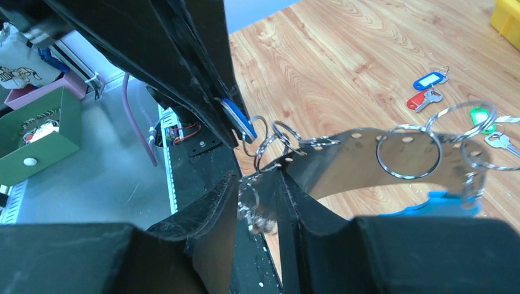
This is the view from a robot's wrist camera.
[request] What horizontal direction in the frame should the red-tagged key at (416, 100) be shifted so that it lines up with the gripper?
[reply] Left.
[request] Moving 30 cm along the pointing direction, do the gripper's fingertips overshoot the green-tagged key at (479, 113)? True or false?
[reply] True.
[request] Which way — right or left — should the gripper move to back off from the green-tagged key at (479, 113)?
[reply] Left.
